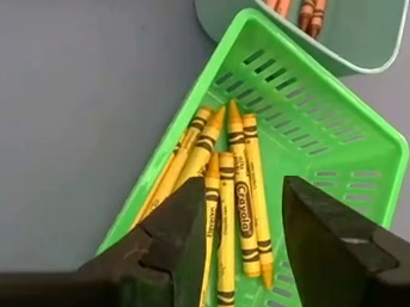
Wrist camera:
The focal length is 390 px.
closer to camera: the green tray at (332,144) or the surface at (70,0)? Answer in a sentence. Between the surface at (70,0) and the green tray at (332,144), the nearer to the camera turns out to be the surface at (70,0).
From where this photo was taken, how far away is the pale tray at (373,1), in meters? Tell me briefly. The pale tray at (373,1) sits 0.222 m from the camera.
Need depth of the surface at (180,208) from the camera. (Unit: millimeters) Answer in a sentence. The estimated depth of the surface at (180,208) from the camera is 84 mm.
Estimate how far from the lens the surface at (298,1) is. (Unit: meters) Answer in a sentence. Relative to the camera, the surface at (298,1) sits at a depth of 0.243 m.
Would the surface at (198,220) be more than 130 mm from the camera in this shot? No
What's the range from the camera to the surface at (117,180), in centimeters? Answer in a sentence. In camera coordinates, the surface at (117,180) has a depth of 18.2 cm.
